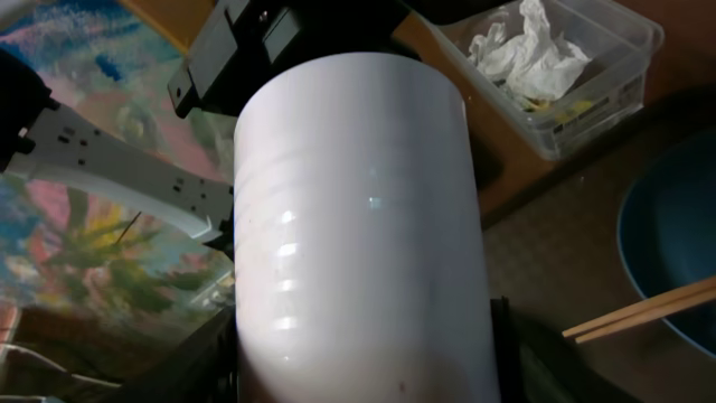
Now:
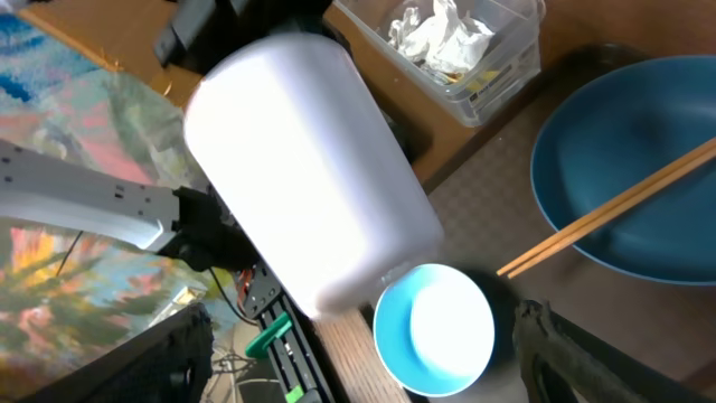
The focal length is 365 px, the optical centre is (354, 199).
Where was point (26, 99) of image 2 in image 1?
[117, 78]
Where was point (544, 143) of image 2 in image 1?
[638, 192]
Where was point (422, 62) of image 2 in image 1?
[502, 82]
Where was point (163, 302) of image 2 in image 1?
[207, 282]
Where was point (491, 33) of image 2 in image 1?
[587, 58]
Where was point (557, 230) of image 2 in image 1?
[644, 295]
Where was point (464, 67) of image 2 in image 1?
[551, 94]
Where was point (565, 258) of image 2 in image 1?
[648, 329]
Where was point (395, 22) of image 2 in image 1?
[477, 38]
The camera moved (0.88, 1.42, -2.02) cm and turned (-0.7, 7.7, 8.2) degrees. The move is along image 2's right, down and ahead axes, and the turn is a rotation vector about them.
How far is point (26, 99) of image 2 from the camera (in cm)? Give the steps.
Match in image 1: (117, 78)
Lens distortion: small
With the camera's turn undone = (117, 78) rotated by (0.7, -7.7, -8.2) degrees = (21, 102)
Parallax in x = 21 - 26 = -5 px, too small to triangulate
Depth by eye ~ 77.8 cm
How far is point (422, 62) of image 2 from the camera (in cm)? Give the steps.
Match in image 1: (502, 82)
Lens distortion: small
With the camera's turn undone = (502, 82) rotated by (0.7, -7.7, -8.2) degrees = (431, 66)
Parallax in x = 431 - 422 = 9 px, too small to triangulate
Depth by eye ~ 50.9 cm
